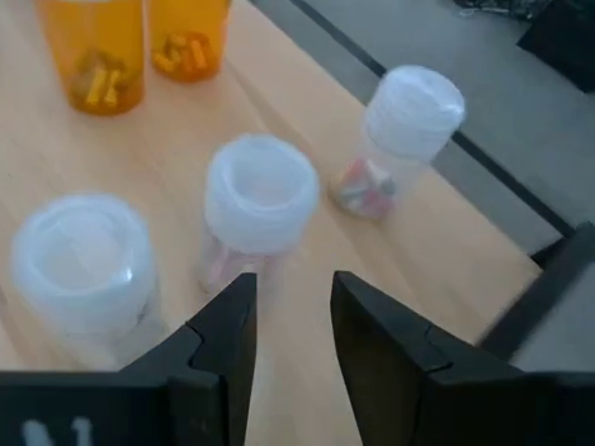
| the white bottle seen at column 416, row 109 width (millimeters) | 31 |
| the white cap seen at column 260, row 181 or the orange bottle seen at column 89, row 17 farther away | orange bottle |
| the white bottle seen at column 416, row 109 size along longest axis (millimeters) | 67 |
